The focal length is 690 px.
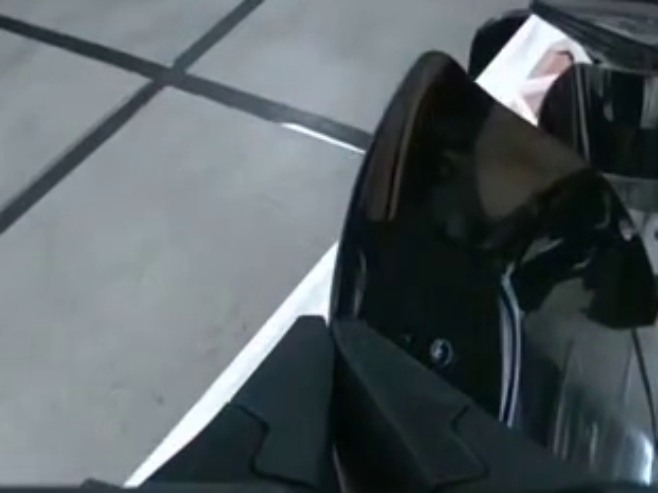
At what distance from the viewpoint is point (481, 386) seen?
5.29 inches

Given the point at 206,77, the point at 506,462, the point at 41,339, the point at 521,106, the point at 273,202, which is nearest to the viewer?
the point at 506,462

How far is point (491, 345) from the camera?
0.453 ft

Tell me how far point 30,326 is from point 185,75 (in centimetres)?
93.8

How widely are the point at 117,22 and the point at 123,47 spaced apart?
0.560ft

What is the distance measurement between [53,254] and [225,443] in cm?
172.5

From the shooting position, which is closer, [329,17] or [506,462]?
[506,462]

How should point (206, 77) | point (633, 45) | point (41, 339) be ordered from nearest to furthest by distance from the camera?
1. point (633, 45)
2. point (41, 339)
3. point (206, 77)

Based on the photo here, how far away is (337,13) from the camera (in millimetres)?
2156

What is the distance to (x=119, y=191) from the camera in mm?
1771

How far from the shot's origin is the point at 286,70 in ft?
6.540

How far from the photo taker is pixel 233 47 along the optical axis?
2120 millimetres

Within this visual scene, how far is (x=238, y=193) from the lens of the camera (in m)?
1.697

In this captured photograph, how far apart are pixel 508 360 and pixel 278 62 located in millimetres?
1988

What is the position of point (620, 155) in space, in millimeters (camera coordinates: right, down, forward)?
(101, -32, 247)

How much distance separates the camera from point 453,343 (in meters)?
0.132

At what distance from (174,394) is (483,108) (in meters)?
1.298

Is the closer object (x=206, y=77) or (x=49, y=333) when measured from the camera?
(x=49, y=333)

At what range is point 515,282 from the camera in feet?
0.474

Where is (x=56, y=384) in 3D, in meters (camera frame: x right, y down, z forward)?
(-0.578, 0.291, 1.407)

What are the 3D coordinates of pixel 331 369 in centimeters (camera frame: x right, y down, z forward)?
(0.0, 1.5, 8.7)

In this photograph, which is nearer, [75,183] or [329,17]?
[75,183]

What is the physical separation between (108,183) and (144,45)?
2.063 feet
